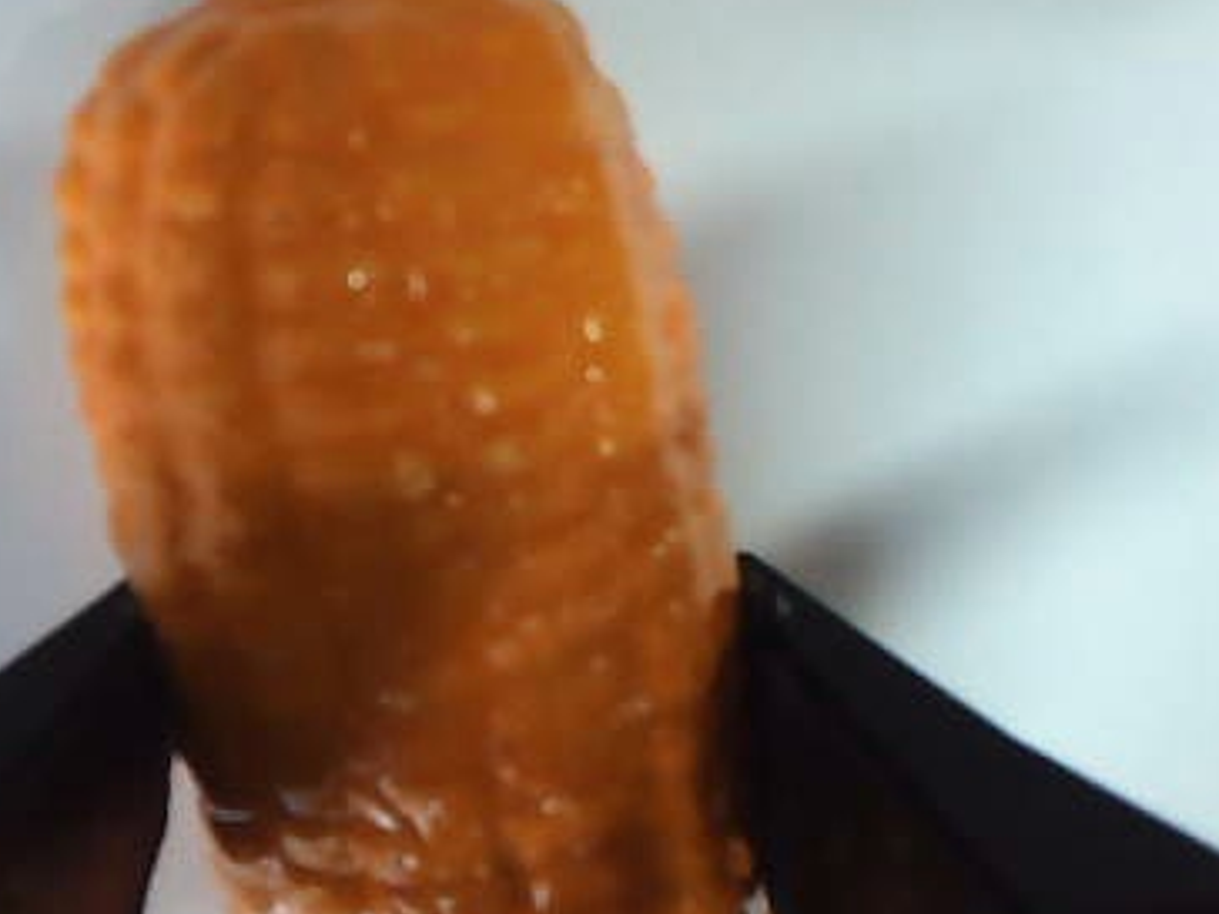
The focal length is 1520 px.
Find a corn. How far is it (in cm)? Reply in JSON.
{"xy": [380, 302], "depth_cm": 10.2}
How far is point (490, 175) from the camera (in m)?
0.106
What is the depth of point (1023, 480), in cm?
16.3
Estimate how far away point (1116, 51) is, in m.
0.160
